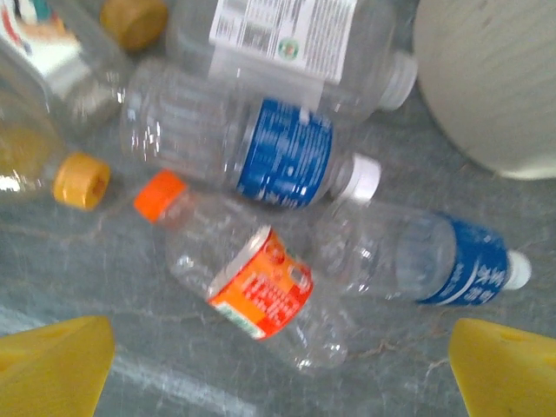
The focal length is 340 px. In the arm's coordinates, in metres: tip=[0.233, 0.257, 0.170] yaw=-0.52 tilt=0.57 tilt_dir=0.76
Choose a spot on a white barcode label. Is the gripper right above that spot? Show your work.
White barcode label: at (298, 35)
Where the gripper would land: (250, 284)
Gap right in the picture ≈ 0.029 m
Gap up in the picture ≈ 0.153 m
Picture right, in the arm's axes = (cos(yaw), sin(yaw)) = (cos(-0.52), sin(-0.52)) = (0.868, -0.497)
Picture up, in the arm's axes = (-sin(yaw), cos(yaw)) = (0.497, 0.868)
Move = gap right * picture right + gap up * picture up = 0.029 * (0.868, -0.497) + 0.153 * (0.497, 0.868) = (0.101, 0.118) m
Goal = tip + move = (0.233, 0.257) + (0.101, 0.118) = (0.334, 0.375) m
Length of the move = sqrt(0.101^2 + 0.118^2) = 0.155 m
Lined up (within 0.02 m)? 0.155 >= 0.02, so no
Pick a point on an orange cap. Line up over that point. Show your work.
Orange cap: at (165, 187)
Where the gripper would land: (250, 284)
Gap right in the picture ≈ -0.049 m
Gap up in the picture ≈ 0.056 m
Picture right, in the arm's axes = (cos(yaw), sin(yaw)) = (cos(-0.52), sin(-0.52)) = (0.868, -0.497)
Picture up, in the arm's axes = (-sin(yaw), cos(yaw)) = (0.497, 0.868)
Move = gap right * picture right + gap up * picture up = -0.049 * (0.868, -0.497) + 0.056 * (0.497, 0.868) = (-0.015, 0.073) m
Goal = tip + move = (0.233, 0.257) + (-0.015, 0.073) = (0.218, 0.330) m
Length of the move = sqrt((-0.015)^2 + 0.073^2) = 0.075 m
Lined up before moving (within 0.02 m)? 0.075 >= 0.02, so no
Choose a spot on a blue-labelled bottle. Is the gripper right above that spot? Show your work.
Blue-labelled bottle: at (273, 151)
Where the gripper would land: (250, 284)
Gap right in the picture ≈ 0.011 m
Gap up in the picture ≈ 0.075 m
Picture right, in the arm's axes = (cos(yaw), sin(yaw)) = (cos(-0.52), sin(-0.52)) = (0.868, -0.497)
Picture up, in the arm's axes = (-sin(yaw), cos(yaw)) = (0.497, 0.868)
Move = gap right * picture right + gap up * picture up = 0.011 * (0.868, -0.497) + 0.075 * (0.497, 0.868) = (0.047, 0.060) m
Goal = tip + move = (0.233, 0.257) + (0.047, 0.060) = (0.280, 0.317) m
Length of the move = sqrt(0.047^2 + 0.060^2) = 0.076 m
Lined up (within 0.02 m)? 0.076 >= 0.02, so no
